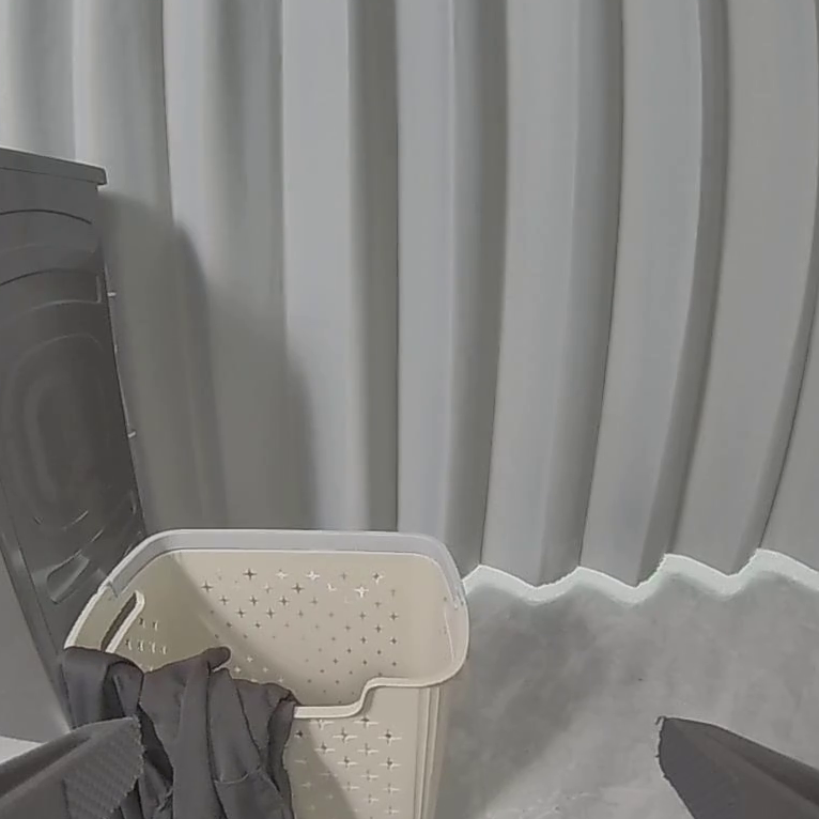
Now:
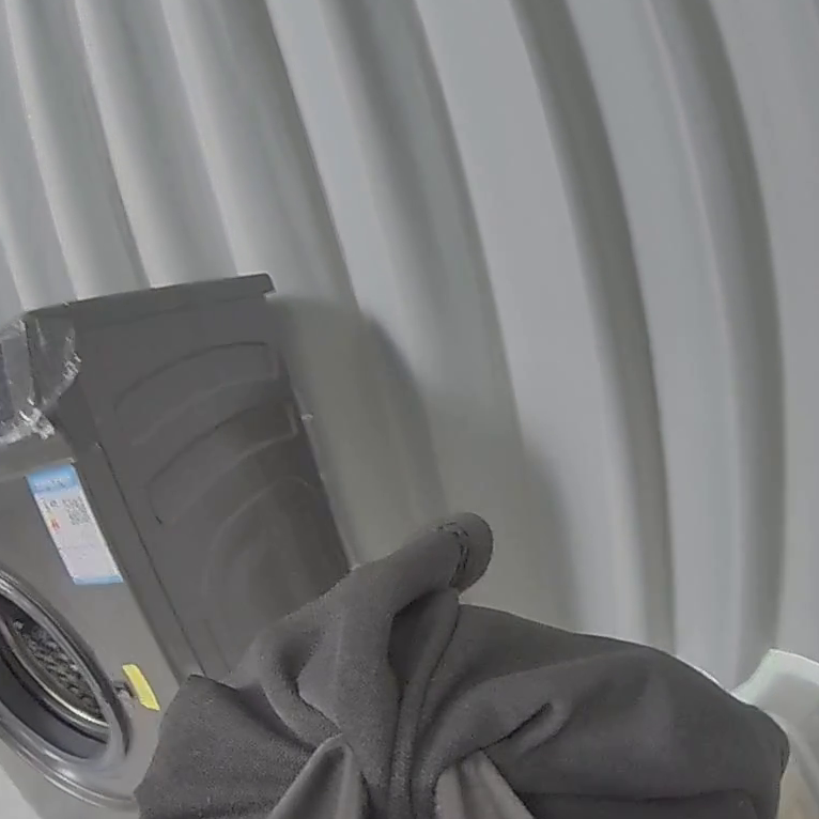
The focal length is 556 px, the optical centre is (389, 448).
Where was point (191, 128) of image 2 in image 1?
[70, 34]
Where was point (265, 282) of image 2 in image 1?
[101, 175]
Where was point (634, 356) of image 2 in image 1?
[384, 293]
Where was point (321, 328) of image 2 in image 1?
[137, 226]
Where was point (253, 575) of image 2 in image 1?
[46, 401]
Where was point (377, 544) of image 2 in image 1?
[152, 415]
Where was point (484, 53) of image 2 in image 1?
[322, 36]
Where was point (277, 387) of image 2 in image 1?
[92, 261]
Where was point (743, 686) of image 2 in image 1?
[448, 585]
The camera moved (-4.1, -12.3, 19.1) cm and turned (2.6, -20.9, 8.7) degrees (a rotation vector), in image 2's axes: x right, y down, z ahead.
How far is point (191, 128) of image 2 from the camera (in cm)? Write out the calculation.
Same point in image 1: (70, 34)
Lens distortion: too large to triangulate
Depth ≈ 85.5 cm
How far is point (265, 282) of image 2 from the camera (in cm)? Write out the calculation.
Same point in image 1: (101, 175)
Lens distortion: too large to triangulate
Depth ≈ 75.3 cm
